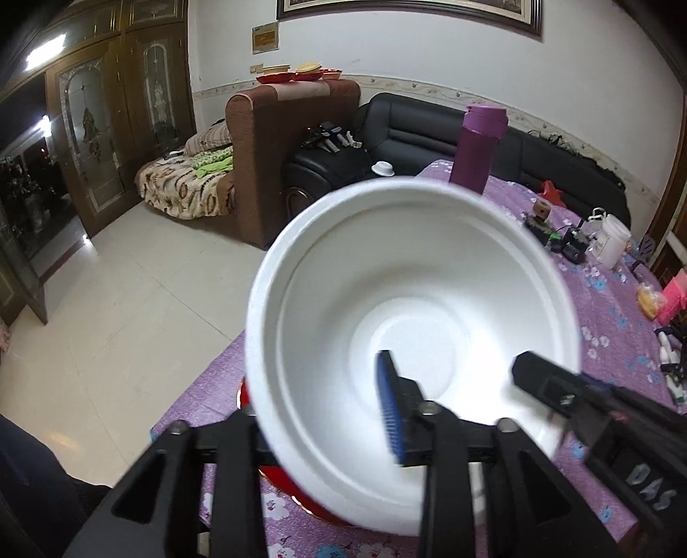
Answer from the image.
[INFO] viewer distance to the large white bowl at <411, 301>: 6 inches.
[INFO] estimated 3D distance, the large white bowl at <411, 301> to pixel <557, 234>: 19 inches.
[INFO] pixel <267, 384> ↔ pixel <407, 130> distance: 65 inches.
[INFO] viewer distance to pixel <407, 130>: 53 inches.
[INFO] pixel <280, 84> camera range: 38 inches.
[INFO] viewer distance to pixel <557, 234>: 16 inches.
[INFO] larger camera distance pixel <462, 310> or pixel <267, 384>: Pixel <462, 310>.
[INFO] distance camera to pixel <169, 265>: 57 inches.
